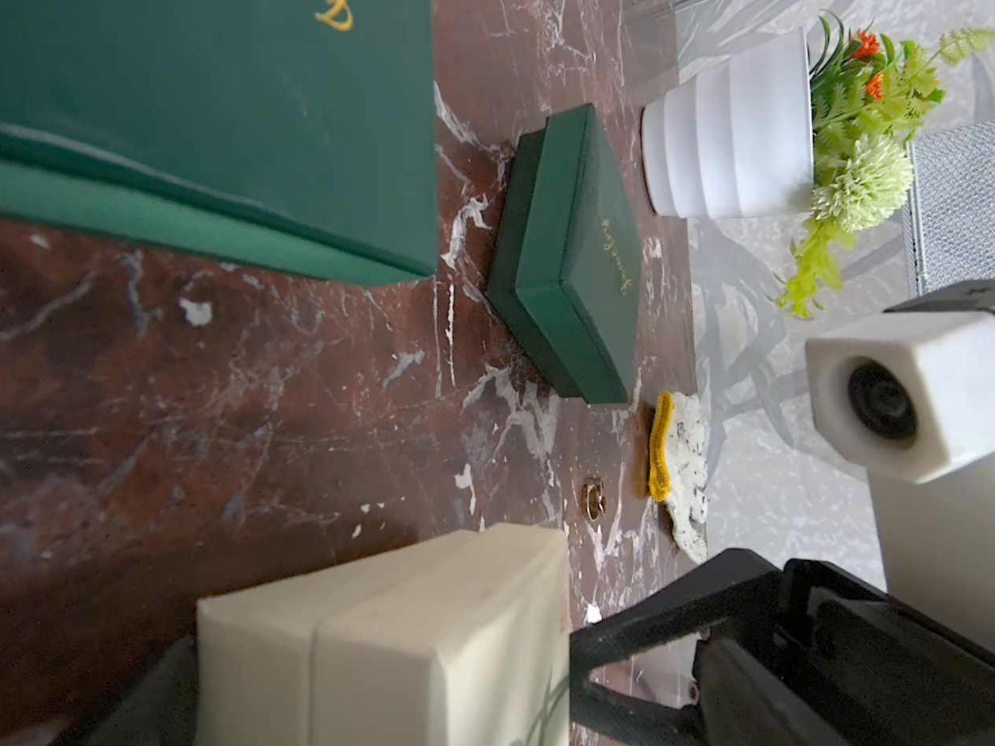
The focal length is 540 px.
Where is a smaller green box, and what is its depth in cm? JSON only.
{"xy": [562, 287], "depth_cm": 18.1}
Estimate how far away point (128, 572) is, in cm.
9.2
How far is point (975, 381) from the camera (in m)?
0.106
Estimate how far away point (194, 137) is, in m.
0.068
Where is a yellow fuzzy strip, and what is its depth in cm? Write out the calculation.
Position in the image: (663, 406)
Endpoints: (659, 501), (662, 392)
Apparent size = √((662 − 659)² + (501 − 392)²) = 109 px
Physical size ≈ 7.8 cm
Depth = focal length × physical size ÷ apparent size = 540 × 7.8 ÷ 109 = 38.6 cm
